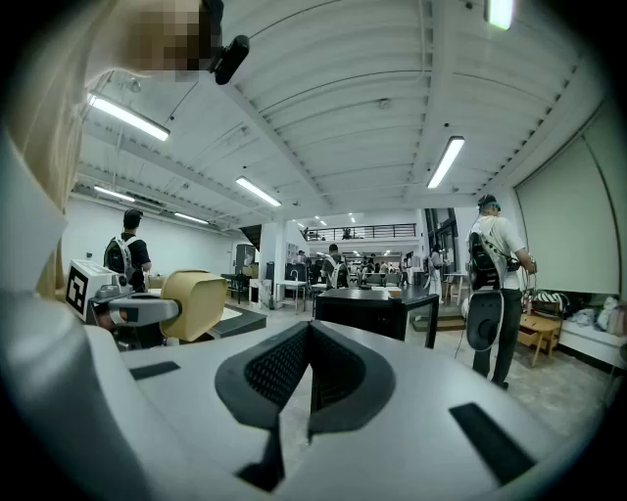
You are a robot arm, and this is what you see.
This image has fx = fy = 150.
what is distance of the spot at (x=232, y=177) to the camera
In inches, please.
It's about 99.2 inches away.
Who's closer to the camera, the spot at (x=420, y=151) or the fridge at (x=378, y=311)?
It looks like the fridge at (x=378, y=311) is nearer.
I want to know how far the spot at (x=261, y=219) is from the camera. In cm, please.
It's 426.0 centimeters away.
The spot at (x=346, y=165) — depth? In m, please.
Roughly 2.252 meters from the viewpoint.
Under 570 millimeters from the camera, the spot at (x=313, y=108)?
no
